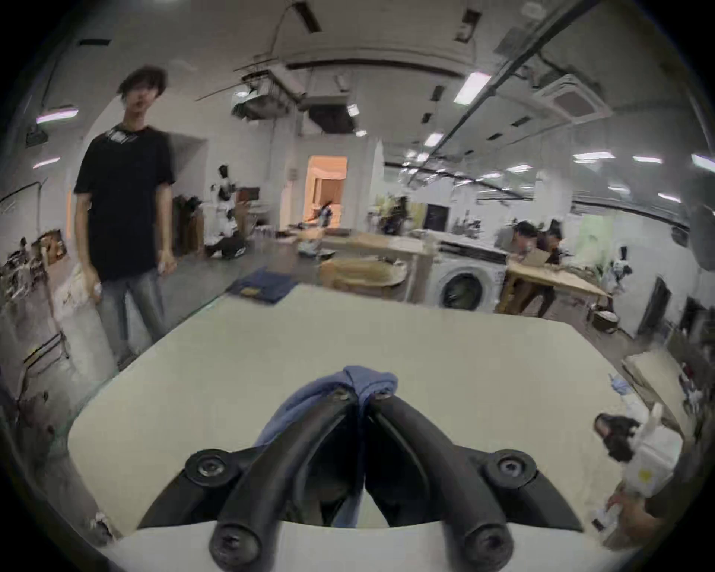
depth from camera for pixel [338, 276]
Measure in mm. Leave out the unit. 1641
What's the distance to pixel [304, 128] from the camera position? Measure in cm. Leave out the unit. 505.2
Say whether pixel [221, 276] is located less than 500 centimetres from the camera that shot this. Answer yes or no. yes
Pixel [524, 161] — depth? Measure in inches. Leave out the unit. 195.1
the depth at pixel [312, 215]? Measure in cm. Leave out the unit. 613.0
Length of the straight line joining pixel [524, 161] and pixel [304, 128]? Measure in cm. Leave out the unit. 733.2
